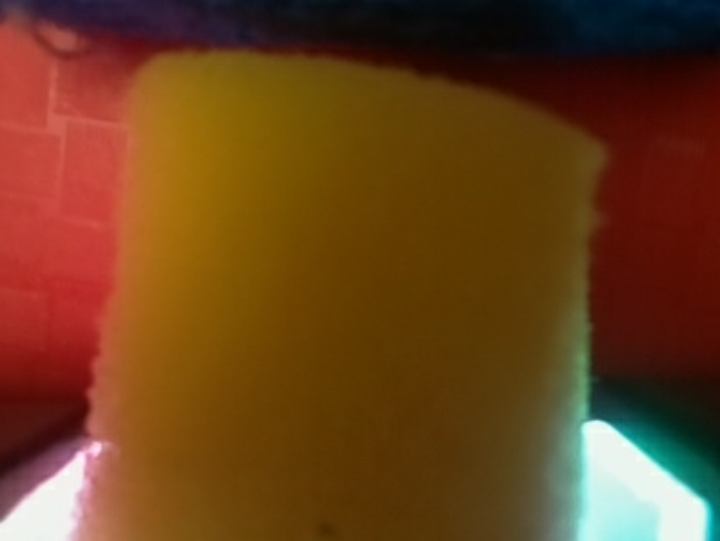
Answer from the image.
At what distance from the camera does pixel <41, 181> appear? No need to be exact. about 2 in
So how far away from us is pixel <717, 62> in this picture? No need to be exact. about 2 in
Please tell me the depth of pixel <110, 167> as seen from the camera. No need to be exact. about 2 in
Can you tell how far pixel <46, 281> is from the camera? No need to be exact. about 2 in
